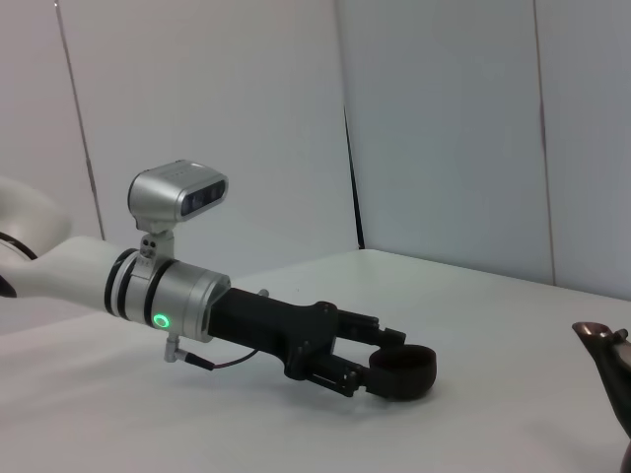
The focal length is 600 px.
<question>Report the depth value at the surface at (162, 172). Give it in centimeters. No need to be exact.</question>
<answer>about 45 centimeters</answer>
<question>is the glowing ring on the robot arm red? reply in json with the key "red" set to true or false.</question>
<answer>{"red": false}</answer>
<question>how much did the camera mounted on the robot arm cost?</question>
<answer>can't tell from the photo</answer>
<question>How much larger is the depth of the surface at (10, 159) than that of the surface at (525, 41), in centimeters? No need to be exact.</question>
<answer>about 11 centimeters</answer>
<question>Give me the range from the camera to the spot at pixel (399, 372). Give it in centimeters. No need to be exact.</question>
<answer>about 44 centimeters</answer>
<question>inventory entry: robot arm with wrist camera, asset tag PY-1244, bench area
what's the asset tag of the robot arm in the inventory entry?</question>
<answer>PY-1244</answer>
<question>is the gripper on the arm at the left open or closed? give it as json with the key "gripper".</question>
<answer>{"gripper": "open"}</answer>
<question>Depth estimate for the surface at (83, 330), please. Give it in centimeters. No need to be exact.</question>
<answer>about 76 centimeters</answer>
